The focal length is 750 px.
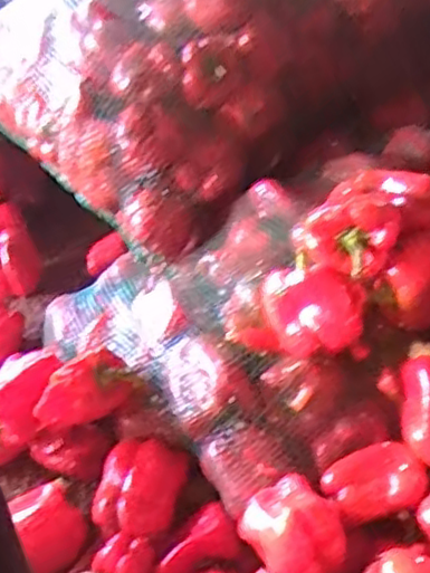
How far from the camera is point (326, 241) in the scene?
77.3cm

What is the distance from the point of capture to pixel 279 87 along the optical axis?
98.0 cm

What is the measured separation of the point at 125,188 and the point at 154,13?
0.238m

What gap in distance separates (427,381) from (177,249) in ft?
1.315

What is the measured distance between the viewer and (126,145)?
95.7 centimetres

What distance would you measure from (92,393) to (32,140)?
0.425 m

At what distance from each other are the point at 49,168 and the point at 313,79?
392mm

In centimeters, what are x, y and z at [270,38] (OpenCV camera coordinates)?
(7.3, -32.2, 96.0)

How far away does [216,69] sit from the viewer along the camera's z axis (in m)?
0.959

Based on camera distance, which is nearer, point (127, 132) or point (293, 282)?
point (293, 282)

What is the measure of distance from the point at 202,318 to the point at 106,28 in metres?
0.398

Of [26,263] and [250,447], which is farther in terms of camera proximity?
[26,263]

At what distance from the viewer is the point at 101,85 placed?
3.110 ft

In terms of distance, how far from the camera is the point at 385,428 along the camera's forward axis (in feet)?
2.628

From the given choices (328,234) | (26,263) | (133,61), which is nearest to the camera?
(328,234)

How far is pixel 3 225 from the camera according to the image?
1209 millimetres

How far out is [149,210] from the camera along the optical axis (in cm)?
98.2

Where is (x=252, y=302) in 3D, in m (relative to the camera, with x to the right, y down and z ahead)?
(0.044, 0.018, 0.860)

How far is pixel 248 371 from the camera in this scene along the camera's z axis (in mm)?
804

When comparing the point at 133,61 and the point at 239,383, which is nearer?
the point at 239,383

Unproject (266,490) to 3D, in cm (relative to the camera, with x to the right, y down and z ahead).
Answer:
(5.2, 20.4, 74.8)

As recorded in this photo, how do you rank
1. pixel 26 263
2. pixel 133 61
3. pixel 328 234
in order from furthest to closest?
pixel 26 263, pixel 133 61, pixel 328 234

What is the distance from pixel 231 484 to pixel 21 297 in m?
0.503
